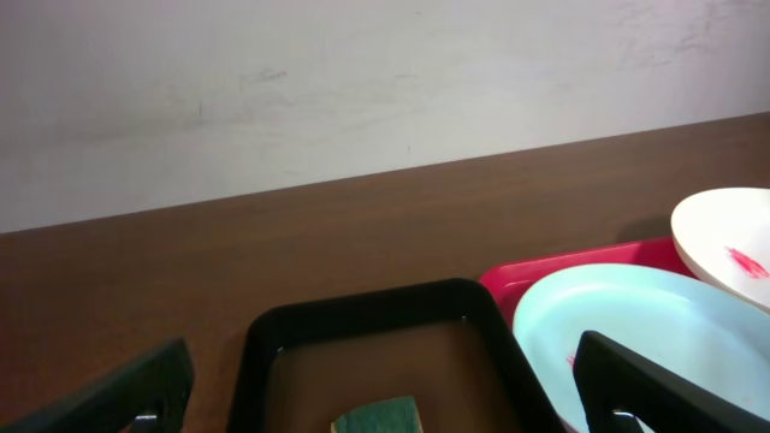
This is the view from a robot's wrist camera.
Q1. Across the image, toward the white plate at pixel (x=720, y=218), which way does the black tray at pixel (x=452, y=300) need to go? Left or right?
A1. right

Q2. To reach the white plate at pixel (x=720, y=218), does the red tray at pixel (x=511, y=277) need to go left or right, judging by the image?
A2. right

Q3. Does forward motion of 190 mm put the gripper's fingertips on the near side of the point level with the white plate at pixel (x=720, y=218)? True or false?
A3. true

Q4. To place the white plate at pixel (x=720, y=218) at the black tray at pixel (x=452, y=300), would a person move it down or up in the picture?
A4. down

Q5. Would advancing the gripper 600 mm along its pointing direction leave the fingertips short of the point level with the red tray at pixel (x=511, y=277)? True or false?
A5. false

